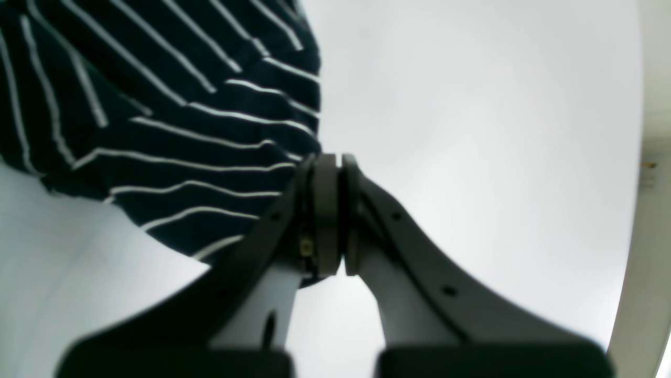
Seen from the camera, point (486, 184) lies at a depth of 29.1 centimetres.
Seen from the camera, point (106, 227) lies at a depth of 20.0 centimetres.
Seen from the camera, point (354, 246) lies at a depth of 10.0 centimetres.
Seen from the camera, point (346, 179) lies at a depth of 10.2 centimetres.
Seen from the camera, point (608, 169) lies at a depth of 33.9 centimetres.
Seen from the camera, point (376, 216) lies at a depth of 8.6 centimetres.
